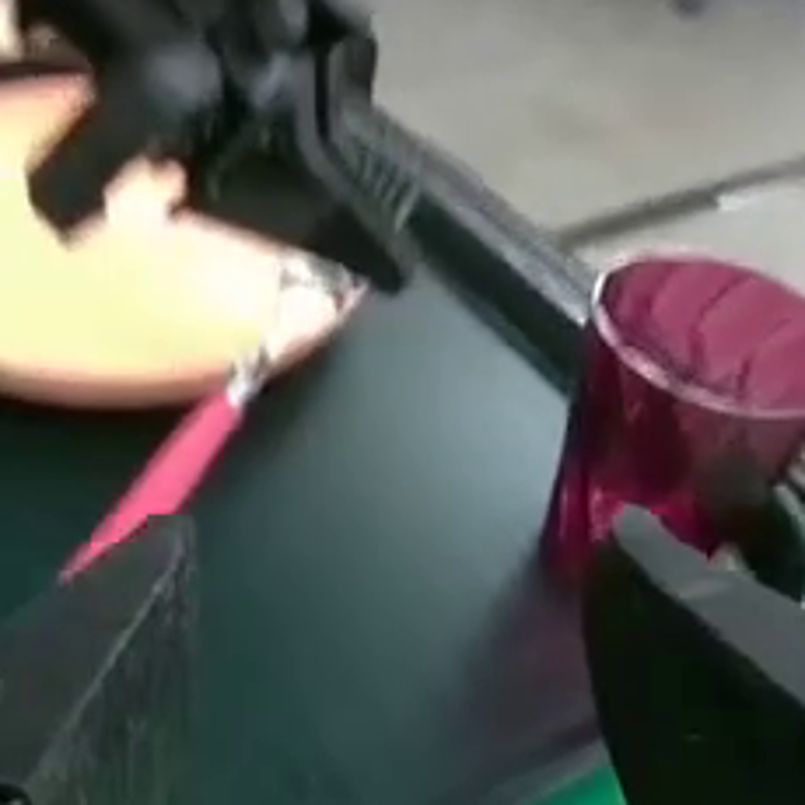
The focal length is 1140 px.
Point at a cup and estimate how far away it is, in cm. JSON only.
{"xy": [670, 456], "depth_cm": 37.9}
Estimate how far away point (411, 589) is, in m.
0.422
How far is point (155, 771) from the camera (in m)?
0.088
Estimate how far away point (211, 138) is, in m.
0.341
